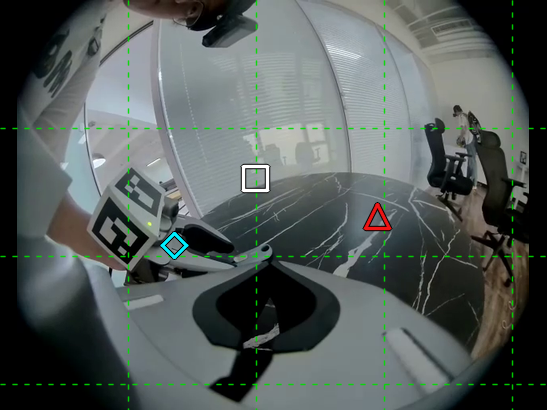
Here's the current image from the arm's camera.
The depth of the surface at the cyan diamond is 120 mm.
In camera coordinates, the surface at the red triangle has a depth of 223 mm.
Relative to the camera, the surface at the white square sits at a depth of 685 mm.
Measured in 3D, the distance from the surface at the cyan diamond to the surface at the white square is 599 mm.
